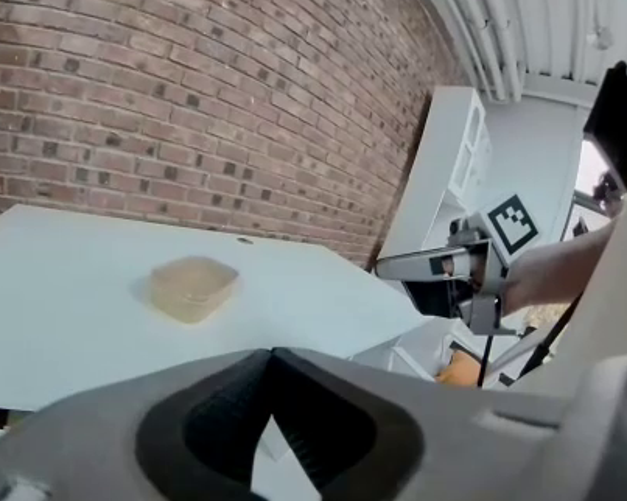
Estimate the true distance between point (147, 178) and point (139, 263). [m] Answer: Approximately 0.326 m.
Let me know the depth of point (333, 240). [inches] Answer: Approximately 51.0 in.
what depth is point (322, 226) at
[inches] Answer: Approximately 46.6 in.
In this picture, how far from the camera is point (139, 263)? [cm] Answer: Approximately 40.3 cm.
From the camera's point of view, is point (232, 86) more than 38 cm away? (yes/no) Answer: Yes.
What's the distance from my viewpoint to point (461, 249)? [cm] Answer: Approximately 26.5 cm.
